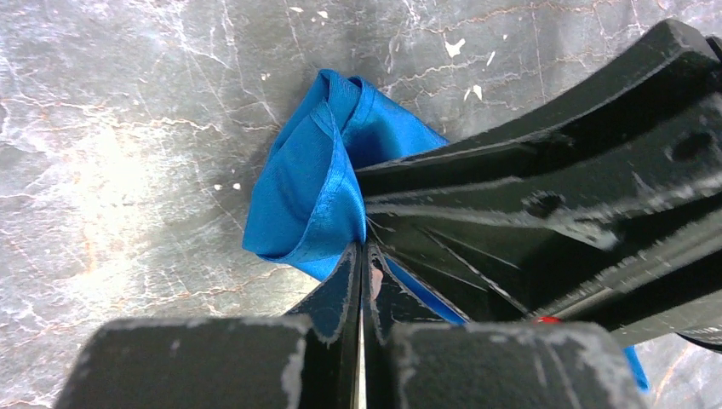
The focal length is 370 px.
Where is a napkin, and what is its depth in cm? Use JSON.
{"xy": [309, 192], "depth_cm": 13.4}
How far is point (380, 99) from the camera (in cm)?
14.9
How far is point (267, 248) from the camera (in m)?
0.14
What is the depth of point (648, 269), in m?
0.10
